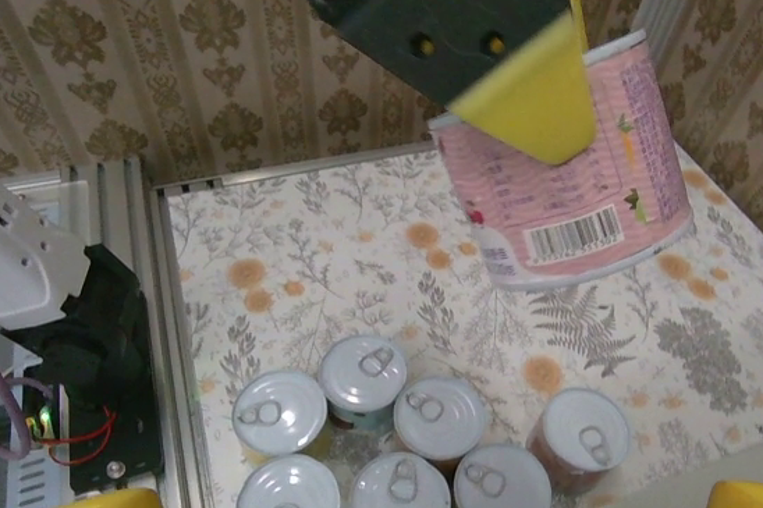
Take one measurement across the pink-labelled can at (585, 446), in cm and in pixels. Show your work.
Real size ≈ 7.1 cm
Edges: (548, 403), (607, 472)
Apparent size = sqrt((607 - 548)^2 + (472 - 403)^2) = 91 px
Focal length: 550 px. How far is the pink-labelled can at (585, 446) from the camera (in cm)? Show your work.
Depth = focal length * real size / apparent size = 550 * 7.1 / 91 = 42.9 cm
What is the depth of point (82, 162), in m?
0.658
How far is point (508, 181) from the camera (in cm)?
15.8
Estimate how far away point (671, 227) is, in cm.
17.1
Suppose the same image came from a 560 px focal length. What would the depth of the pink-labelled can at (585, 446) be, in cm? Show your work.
Depth = focal length * real size / apparent size = 560 * 7.1 / 91 = 43.7 cm
